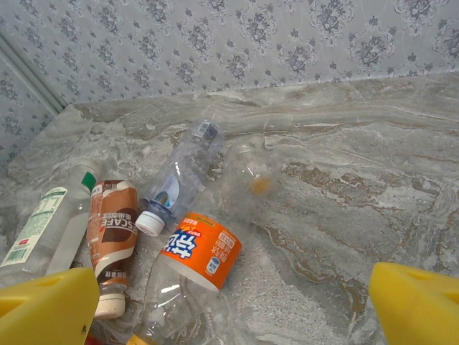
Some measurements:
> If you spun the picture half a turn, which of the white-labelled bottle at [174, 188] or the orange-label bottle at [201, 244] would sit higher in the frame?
the orange-label bottle
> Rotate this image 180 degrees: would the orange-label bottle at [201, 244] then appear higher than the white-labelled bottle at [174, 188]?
yes
